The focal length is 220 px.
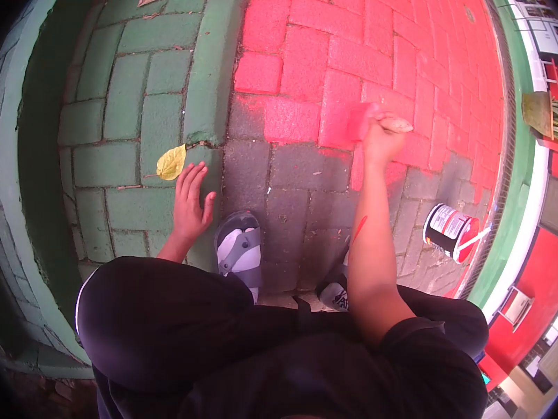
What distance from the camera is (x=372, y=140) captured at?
0.348 m

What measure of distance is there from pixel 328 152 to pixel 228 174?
0.243 meters

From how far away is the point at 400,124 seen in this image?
0.992 feet

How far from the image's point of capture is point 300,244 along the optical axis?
571 millimetres

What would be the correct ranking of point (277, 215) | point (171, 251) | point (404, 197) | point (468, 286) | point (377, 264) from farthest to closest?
point (468, 286) → point (404, 197) → point (277, 215) → point (171, 251) → point (377, 264)

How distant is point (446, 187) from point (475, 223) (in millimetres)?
190

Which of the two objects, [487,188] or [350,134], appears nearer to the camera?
[350,134]

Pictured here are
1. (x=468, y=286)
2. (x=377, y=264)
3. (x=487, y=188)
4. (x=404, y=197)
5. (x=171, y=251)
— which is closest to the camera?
(x=377, y=264)

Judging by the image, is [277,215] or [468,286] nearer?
[277,215]

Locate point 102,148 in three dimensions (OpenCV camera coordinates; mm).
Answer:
(-406, -138, 353)

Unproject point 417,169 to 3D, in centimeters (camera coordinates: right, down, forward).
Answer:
(45.1, -13.0, 58.9)

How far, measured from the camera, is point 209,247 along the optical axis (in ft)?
1.616

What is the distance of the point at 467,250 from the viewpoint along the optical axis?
518 millimetres

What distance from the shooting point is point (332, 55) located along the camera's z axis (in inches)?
16.59

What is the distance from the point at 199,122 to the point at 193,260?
326mm

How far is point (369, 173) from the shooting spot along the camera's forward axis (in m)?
0.355

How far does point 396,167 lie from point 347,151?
0.181 meters

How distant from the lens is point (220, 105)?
0.396 m

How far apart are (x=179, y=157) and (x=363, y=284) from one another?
0.434 meters

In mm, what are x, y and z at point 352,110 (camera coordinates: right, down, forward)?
(183, -251, 479)

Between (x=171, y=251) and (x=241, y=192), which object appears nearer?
(x=171, y=251)

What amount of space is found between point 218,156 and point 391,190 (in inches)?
19.08

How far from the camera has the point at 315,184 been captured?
520 mm
